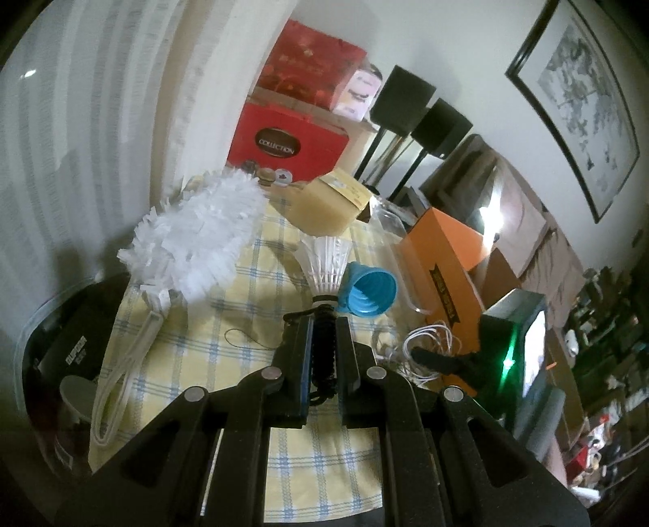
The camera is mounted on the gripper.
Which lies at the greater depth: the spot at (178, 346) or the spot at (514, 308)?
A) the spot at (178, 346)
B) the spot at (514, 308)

A)

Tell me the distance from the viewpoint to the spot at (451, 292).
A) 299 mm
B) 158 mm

A)

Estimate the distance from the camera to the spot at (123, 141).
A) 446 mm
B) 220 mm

B)

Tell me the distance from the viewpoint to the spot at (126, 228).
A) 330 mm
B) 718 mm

A)

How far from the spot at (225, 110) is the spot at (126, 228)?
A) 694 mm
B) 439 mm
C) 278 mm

C)

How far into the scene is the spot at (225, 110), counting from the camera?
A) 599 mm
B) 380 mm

B)

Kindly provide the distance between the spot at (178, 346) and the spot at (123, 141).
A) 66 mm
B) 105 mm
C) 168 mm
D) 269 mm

D)

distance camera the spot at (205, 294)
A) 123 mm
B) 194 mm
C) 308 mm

B)

